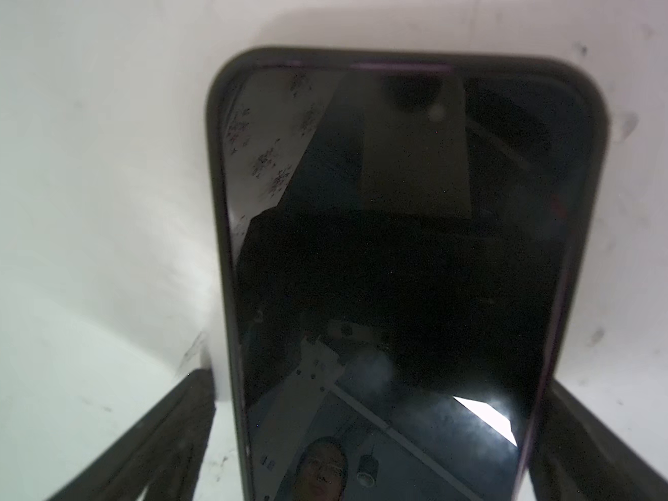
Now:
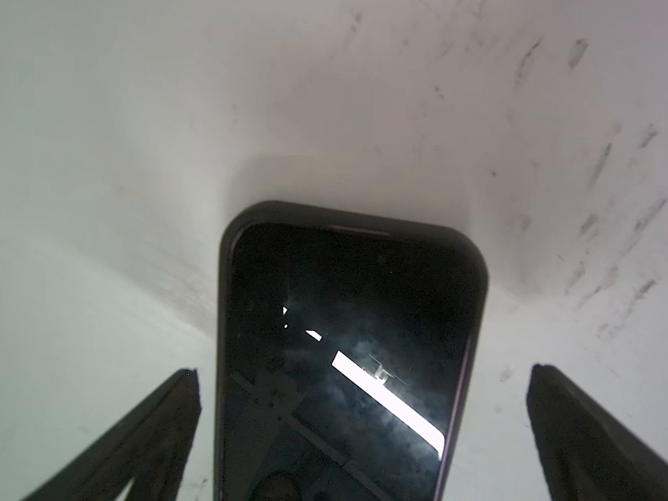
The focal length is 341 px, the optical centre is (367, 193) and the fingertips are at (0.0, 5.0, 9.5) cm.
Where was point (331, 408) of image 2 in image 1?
[377, 383]
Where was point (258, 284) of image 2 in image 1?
[271, 236]
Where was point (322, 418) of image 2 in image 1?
[367, 390]
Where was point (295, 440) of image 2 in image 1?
[339, 407]
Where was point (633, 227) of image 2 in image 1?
out of view
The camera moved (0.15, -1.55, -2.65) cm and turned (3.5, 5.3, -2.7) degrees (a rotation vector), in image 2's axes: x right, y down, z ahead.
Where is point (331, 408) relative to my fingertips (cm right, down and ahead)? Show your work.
In image 1: (377, 383)
Lens distortion: small
Without the rotation = (377, 383) rotated by (-3.5, -5.3, 2.7) degrees = (335, 411)
Shift in x = 335 - 331 = 4 px, too small to triangulate
Depth: about 10.7 cm
Right of the camera: about -1.1 cm
Down from the camera: about 6.3 cm
Offset = (right, down, depth) - fingertips = (-1.1, 6.3, 10.7) - (0.0, 5.0, 9.5) = (-1.1, 1.3, 1.2) cm
Between the fingers? maybe
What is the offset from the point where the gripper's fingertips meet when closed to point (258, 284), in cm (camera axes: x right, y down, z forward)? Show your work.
In image 1: (271, 236)
Lens distortion: small, but non-square pixels can throw off triangulation
Depth: about 9.9 cm
Right of the camera = (x - centre x) * depth / focal length = (258 - 367) * 9.9 / 341 = -3.2 cm
Down from the camera = (y - centre y) * depth / focal length = (284 - 193) * 9.9 / 341 = 2.6 cm
Offset = (right, down, depth) - fingertips = (-3.2, 2.6, 9.9) - (0.0, 5.0, 9.5) = (-3.2, -2.4, 0.4) cm
Between the fingers? no
